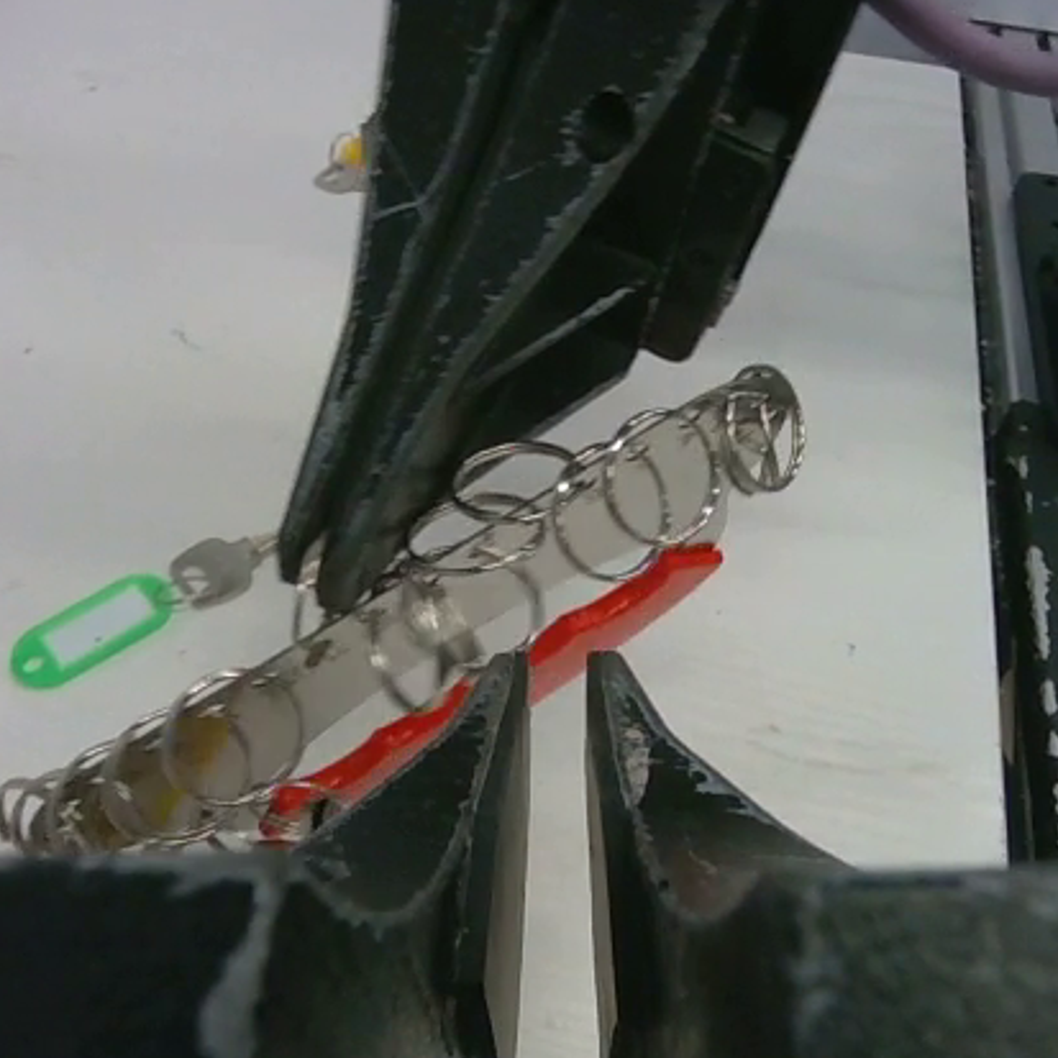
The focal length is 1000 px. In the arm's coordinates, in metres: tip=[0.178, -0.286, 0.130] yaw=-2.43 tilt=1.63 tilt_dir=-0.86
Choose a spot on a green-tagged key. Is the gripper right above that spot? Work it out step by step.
Green-tagged key: at (131, 608)
Going straight down, the gripper lands at: (560, 965)
Error right in the image ~ -0.130 m
Error up in the image ~ 0.104 m
Image right, in the arm's axes = (cos(yaw), sin(yaw)) = (cos(-2.43), sin(-2.43)) = (-0.757, -0.653)
Image up, in the arm's axes = (-sin(yaw), cos(yaw)) = (0.653, -0.757)
Move = error right * image right + error up * image up = -0.130 * (-0.757, -0.653) + 0.104 * (0.653, -0.757) = (0.166, 0.006) m
Goal = tip + move = (0.178, -0.286) + (0.166, 0.006) = (0.344, -0.280) m
Length of the move = sqrt(0.166**2 + 0.006**2) = 0.166 m
Lined up (within 0.02 m)? 0.166 >= 0.02, so no
